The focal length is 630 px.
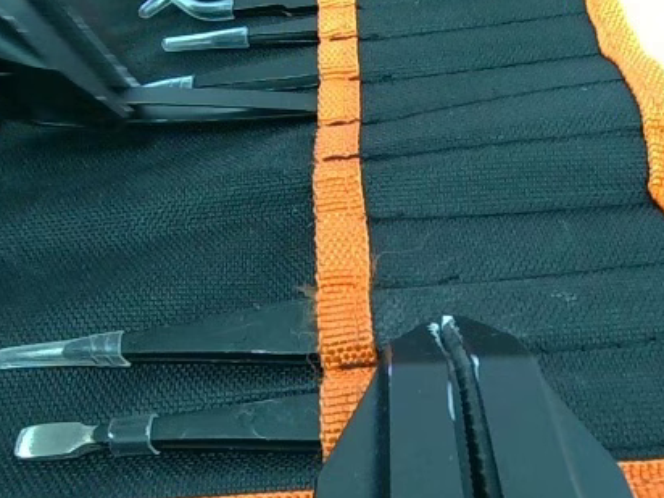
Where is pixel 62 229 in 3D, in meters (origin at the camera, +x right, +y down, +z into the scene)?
(-0.058, -0.004, 0.142)

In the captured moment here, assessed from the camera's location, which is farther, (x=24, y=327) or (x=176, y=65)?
(x=176, y=65)

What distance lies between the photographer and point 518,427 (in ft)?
0.21

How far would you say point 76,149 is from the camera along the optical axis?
15.7 cm

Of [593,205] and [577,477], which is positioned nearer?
[577,477]

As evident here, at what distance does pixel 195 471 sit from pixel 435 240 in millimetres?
60

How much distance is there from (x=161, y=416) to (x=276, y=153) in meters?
0.06

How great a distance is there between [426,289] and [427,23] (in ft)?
0.28

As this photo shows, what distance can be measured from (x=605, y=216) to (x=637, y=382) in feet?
0.12

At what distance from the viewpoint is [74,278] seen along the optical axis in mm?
132

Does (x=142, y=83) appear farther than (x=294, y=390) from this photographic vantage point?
Yes

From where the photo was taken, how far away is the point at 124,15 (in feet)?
0.63

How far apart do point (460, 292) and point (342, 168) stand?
0.126 ft

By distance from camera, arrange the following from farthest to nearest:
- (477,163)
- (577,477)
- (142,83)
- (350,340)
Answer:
1. (142,83)
2. (477,163)
3. (350,340)
4. (577,477)

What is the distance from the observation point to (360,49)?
0.542 feet

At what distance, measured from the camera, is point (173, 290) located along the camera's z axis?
0.12 m

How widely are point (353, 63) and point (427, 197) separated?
0.05m

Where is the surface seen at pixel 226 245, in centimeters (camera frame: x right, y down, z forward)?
(-2.1, 0.0, 12.9)

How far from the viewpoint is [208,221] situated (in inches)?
5.25

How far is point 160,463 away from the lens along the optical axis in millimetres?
104

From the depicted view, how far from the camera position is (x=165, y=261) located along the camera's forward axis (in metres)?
0.13

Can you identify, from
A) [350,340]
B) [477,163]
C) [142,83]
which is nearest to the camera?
[350,340]

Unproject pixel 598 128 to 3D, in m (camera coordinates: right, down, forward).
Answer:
(0.056, -0.025, 0.130)
